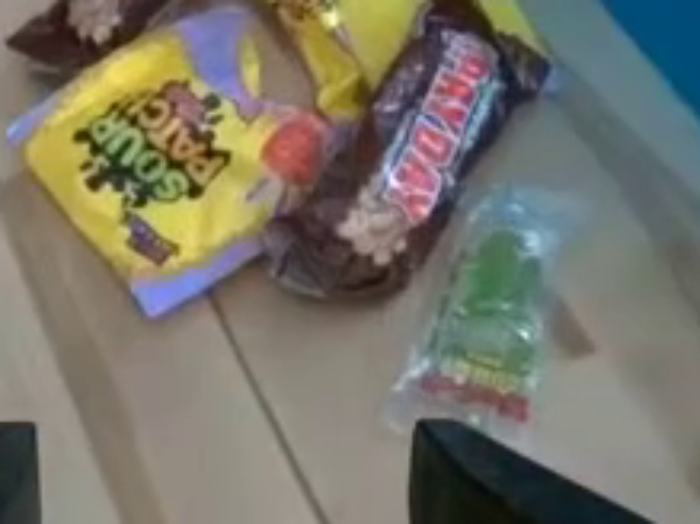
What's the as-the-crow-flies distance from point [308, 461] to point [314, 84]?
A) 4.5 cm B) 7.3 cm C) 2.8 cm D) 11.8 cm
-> D
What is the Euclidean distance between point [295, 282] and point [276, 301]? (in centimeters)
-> 0.8 cm.
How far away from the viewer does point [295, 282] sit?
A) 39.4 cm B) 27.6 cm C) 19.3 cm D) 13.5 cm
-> B
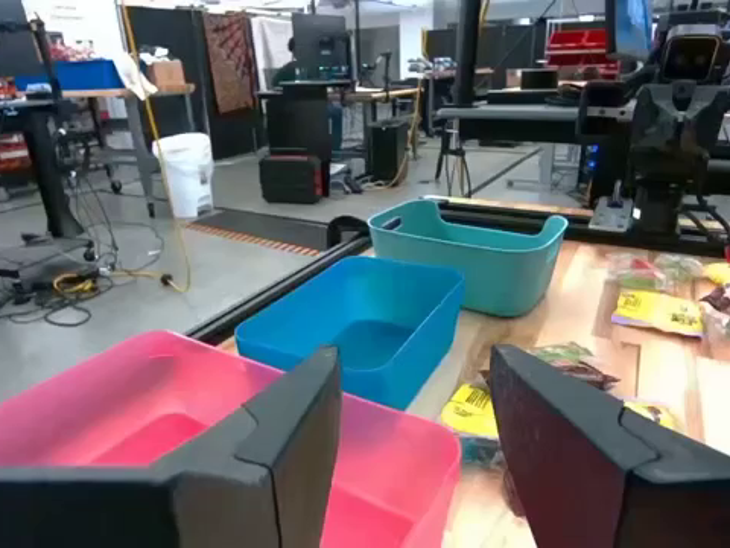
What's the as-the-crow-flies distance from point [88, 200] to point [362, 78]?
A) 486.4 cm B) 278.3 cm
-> B
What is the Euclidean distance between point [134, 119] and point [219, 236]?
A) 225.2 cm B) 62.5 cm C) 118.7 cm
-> C
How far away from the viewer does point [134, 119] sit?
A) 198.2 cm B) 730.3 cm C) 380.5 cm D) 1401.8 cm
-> C
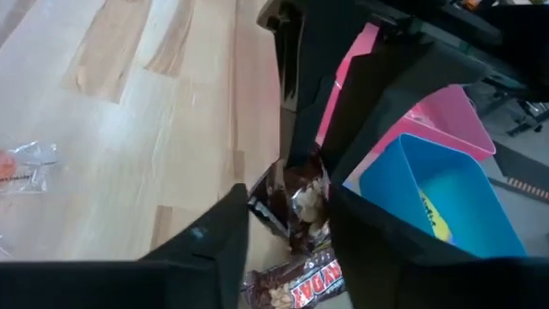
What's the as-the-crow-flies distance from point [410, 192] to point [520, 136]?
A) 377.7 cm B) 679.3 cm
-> A
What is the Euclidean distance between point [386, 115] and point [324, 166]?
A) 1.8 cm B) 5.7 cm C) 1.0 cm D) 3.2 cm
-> D
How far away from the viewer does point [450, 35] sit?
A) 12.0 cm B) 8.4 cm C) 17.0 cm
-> A
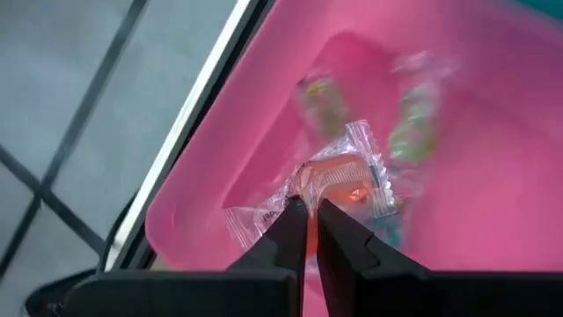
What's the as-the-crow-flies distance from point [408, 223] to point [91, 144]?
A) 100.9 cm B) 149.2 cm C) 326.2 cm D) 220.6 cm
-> B
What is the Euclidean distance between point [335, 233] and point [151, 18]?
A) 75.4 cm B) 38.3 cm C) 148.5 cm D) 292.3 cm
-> C
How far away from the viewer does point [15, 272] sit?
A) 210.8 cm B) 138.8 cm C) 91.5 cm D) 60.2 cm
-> B
